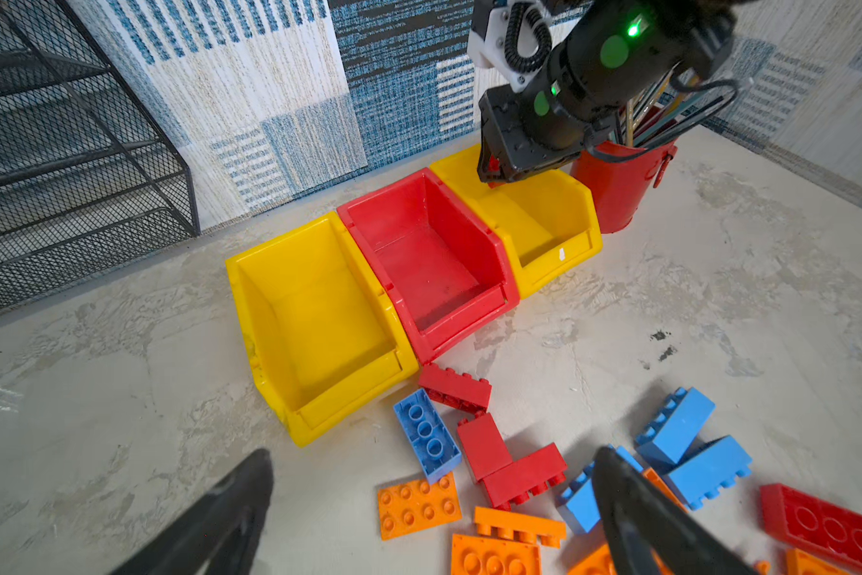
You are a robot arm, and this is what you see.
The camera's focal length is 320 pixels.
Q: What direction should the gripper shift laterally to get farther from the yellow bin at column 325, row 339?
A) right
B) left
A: A)
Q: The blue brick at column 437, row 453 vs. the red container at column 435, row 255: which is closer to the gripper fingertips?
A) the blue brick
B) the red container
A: A)
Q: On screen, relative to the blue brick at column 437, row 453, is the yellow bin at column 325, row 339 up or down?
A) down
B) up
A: B)
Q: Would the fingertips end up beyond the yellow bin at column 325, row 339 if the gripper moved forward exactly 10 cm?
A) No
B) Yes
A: A)
